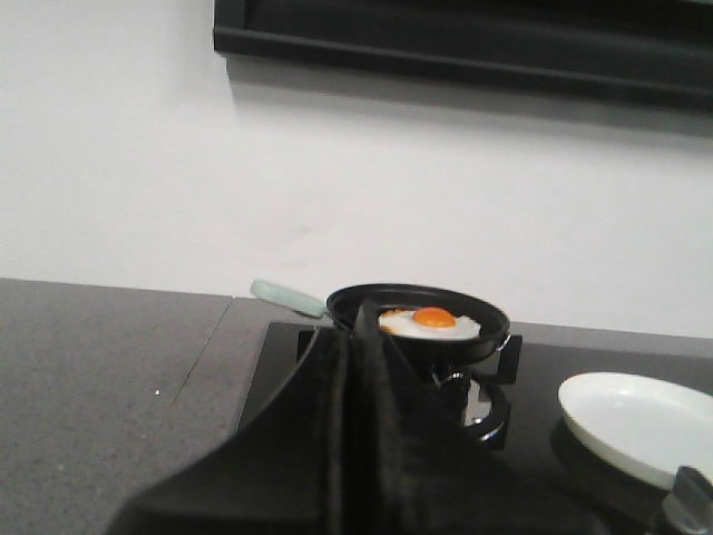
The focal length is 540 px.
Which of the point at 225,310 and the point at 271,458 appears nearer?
the point at 271,458

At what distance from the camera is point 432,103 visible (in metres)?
0.723

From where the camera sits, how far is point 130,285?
2.508 feet

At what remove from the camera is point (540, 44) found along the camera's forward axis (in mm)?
676

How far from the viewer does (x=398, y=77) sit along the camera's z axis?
677 mm

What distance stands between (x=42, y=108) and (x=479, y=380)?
62.4cm

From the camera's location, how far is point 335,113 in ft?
2.364

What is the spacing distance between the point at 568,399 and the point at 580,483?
0.111 meters

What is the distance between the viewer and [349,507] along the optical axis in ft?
0.269

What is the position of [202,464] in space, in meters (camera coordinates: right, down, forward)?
(-0.018, 0.026, 0.065)

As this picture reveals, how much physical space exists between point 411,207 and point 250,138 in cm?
23.7

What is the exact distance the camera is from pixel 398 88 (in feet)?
2.351

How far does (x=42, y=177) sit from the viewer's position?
722 mm

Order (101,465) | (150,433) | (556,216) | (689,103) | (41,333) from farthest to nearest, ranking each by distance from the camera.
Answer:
(556,216) → (689,103) → (41,333) → (150,433) → (101,465)

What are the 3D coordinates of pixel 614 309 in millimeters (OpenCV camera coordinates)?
(377, 98, 808)

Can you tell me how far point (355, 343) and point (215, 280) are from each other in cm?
67.3

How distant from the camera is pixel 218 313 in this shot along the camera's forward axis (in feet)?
2.299

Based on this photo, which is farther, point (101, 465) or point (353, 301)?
point (353, 301)

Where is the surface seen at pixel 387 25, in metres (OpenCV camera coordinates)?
(0.036, -0.262, 0.661)

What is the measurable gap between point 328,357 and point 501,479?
51mm

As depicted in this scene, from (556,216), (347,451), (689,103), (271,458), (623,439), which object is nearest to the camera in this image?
(271,458)

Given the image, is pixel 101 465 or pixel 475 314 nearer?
pixel 101 465

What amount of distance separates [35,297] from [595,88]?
743 millimetres
